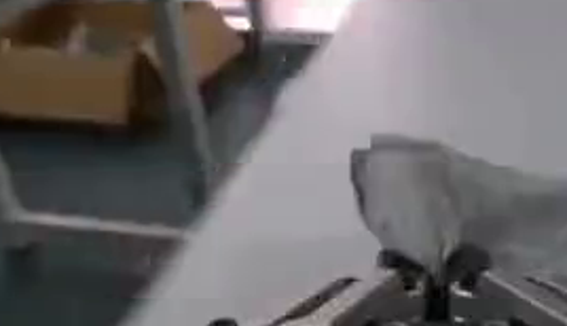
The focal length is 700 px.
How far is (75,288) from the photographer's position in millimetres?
1456

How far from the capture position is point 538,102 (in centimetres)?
37.7

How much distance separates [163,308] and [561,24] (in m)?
0.33

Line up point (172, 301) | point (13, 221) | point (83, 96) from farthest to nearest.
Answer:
1. point (83, 96)
2. point (13, 221)
3. point (172, 301)

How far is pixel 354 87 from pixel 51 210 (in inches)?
56.23

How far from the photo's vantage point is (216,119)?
6.446ft

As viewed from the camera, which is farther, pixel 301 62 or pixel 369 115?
pixel 301 62

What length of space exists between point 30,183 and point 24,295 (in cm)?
43.6

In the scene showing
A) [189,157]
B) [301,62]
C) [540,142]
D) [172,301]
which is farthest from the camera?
[301,62]

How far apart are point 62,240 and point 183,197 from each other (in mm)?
284

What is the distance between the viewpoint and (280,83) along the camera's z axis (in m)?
2.09

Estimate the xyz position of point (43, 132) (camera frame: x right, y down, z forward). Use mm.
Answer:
(-653, -92, 2050)

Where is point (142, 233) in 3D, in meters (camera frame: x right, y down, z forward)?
(-0.268, 0.134, 1.446)

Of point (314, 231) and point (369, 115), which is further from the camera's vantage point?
point (369, 115)

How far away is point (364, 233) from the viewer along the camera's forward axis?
0.31 m

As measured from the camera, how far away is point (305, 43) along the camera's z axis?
7.268ft

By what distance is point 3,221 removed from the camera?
59.39 inches

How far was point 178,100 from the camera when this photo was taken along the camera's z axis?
3.998 ft

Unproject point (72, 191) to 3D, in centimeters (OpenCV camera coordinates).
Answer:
(-49.5, 6.2, 178.3)

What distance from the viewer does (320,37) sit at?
2.19m

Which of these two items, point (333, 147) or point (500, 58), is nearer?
point (333, 147)

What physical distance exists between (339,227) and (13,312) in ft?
4.13

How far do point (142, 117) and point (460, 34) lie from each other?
5.247 feet
